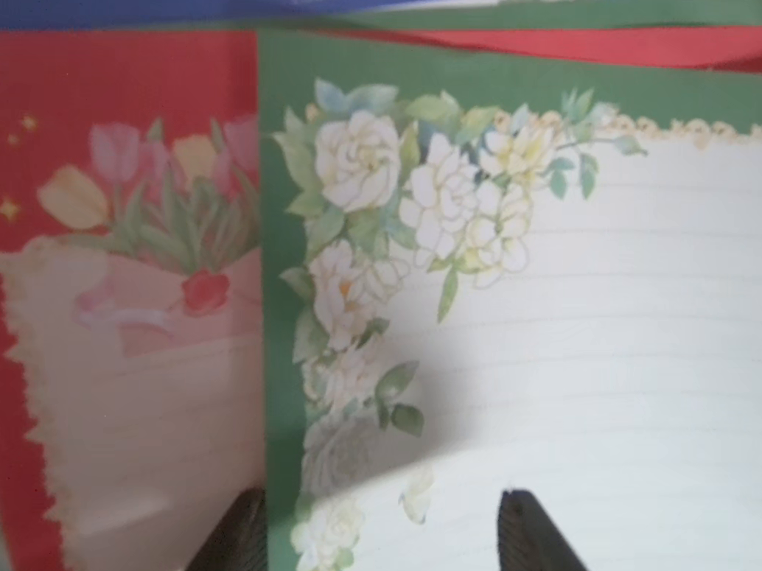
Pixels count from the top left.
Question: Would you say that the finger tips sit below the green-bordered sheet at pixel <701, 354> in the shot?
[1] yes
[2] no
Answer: [1] yes

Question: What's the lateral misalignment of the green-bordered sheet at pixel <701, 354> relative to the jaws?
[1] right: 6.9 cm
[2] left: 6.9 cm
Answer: [1] right: 6.9 cm

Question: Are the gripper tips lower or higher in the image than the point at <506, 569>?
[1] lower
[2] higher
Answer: [2] higher

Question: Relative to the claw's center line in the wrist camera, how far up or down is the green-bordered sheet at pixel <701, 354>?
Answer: Up: 1.7 cm.

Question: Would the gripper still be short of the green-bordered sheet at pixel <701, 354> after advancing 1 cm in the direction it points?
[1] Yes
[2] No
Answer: [1] Yes

